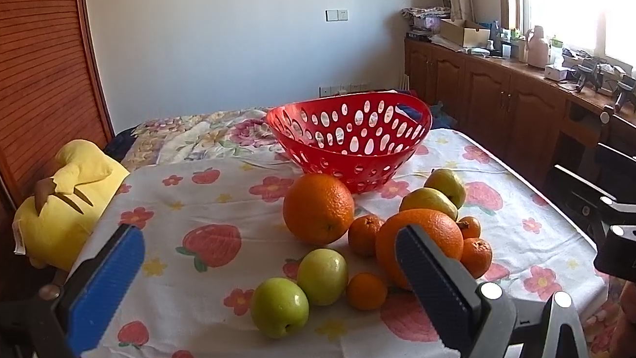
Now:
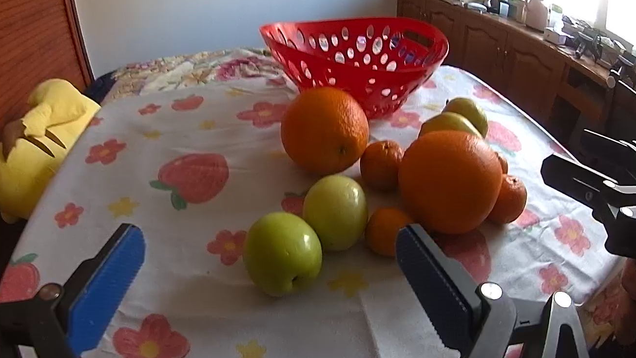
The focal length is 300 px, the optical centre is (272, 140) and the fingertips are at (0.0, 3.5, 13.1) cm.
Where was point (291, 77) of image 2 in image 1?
[294, 159]
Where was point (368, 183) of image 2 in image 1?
[353, 250]
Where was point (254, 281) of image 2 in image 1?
[258, 327]
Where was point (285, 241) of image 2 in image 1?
[280, 299]
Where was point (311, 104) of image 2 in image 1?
[305, 191]
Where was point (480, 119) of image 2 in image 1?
[456, 189]
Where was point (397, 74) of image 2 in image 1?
[381, 157]
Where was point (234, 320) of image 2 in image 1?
[243, 355]
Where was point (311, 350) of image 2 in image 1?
out of view
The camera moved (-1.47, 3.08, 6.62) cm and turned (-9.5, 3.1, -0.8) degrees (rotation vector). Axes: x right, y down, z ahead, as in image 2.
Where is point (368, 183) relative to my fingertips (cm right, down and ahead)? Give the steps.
Same point in image 1: (353, 250)
Lens distortion: too large to triangulate
Depth by eye ≈ 25.6 cm
Right of the camera ≈ 8.6 cm
Down from the camera ≈ 3.8 cm
Offset = (right, down, depth) − fingertips = (8.6, 3.8, 25.6) − (0.0, 3.5, 13.1) = (8.6, 0.3, 12.5) cm
Is that point where the fingertips would close? no
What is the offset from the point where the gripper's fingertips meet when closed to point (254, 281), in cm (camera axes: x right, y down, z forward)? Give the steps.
Same point in image 1: (258, 327)
Lens distortion: too large to triangulate
Depth by eye ≈ 17.0 cm
Right of the camera ≈ -1.1 cm
Down from the camera ≈ 8.6 cm
Offset = (right, down, depth) − fingertips = (-1.1, 8.6, 17.0) − (0.0, 3.5, 13.1) = (-1.1, 5.1, 3.9) cm
Is that point where the fingertips would close? no
